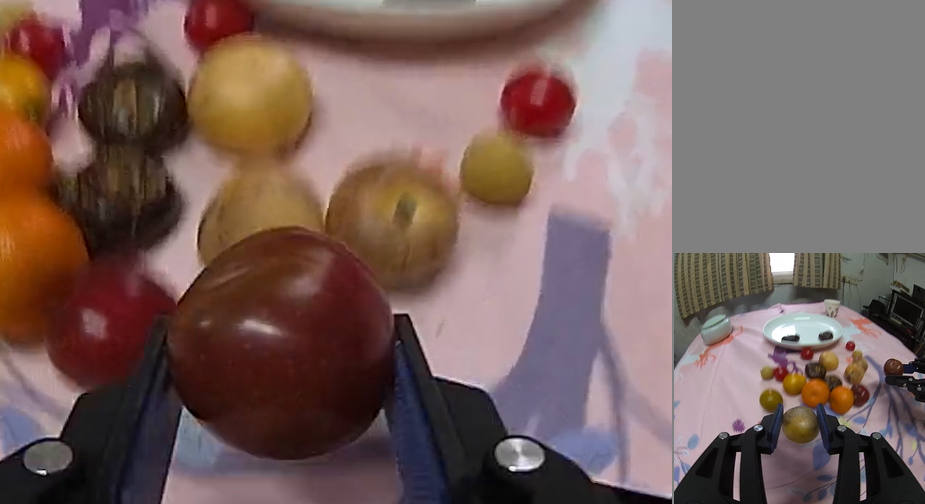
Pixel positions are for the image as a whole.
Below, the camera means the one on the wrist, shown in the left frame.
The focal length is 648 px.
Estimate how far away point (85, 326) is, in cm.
16.2
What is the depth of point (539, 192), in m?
0.222
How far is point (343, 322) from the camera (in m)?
0.096
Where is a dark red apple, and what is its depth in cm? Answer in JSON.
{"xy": [282, 342], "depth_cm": 9.4}
